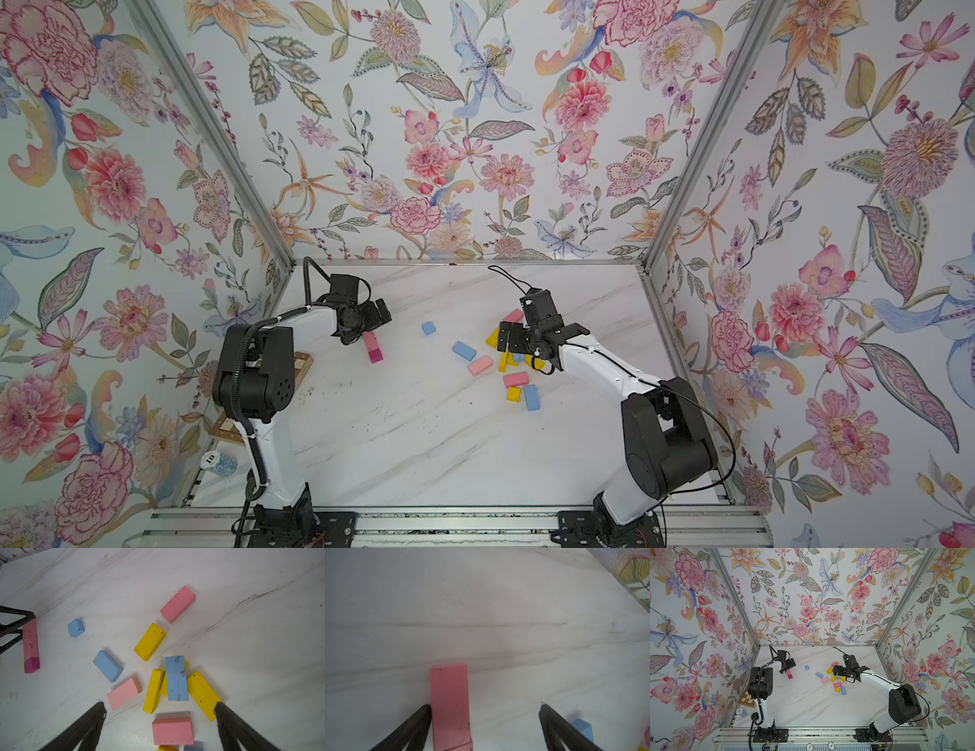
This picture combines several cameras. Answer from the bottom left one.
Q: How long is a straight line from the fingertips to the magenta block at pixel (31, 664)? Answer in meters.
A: 0.366 meters
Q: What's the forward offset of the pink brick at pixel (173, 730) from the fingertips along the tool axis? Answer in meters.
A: 0.037 meters
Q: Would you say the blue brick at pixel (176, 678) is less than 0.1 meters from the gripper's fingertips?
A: Yes
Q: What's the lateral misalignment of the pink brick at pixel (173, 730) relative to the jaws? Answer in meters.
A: Right by 0.022 meters
